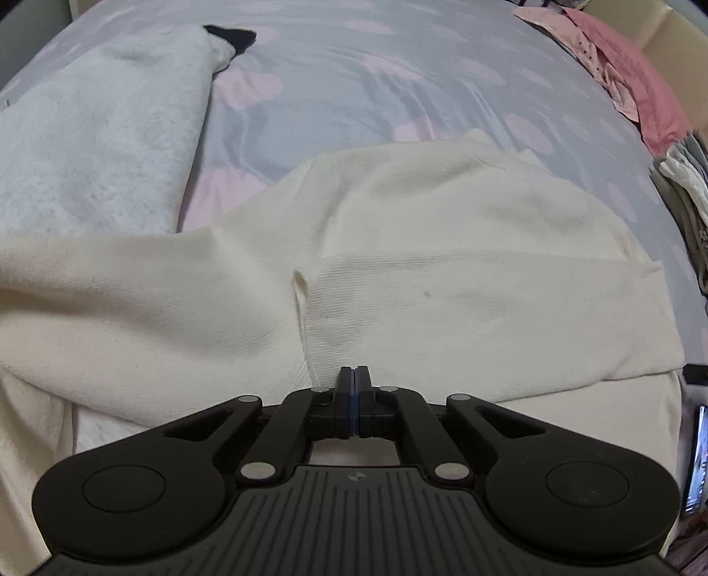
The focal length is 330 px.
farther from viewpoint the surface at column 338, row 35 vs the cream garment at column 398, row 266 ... surface at column 338, row 35
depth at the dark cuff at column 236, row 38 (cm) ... 27.4
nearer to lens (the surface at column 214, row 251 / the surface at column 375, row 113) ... surface at column 214, row 251
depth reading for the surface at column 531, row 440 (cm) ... 6.4
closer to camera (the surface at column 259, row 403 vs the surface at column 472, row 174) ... surface at column 259, row 403
